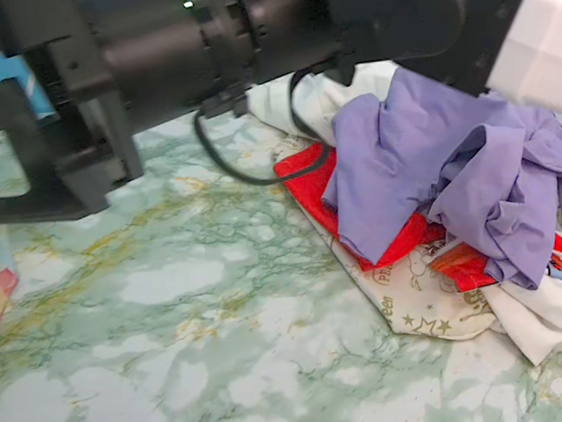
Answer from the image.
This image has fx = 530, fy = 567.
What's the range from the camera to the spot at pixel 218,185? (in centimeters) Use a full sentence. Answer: The distance between the lens and the spot at pixel 218,185 is 64.2 centimeters.
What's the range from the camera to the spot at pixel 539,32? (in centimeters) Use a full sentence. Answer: The distance between the lens and the spot at pixel 539,32 is 21.2 centimeters.
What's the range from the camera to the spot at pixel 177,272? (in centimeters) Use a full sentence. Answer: The distance between the lens and the spot at pixel 177,272 is 54.5 centimeters.
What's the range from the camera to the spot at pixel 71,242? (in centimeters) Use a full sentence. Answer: The distance between the lens and the spot at pixel 71,242 is 54.7 centimeters.
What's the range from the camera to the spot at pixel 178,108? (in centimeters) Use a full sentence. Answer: The distance between the lens and the spot at pixel 178,108 is 24.6 centimeters.
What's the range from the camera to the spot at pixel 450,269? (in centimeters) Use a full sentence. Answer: The distance between the lens and the spot at pixel 450,269 is 55.8 centimeters.
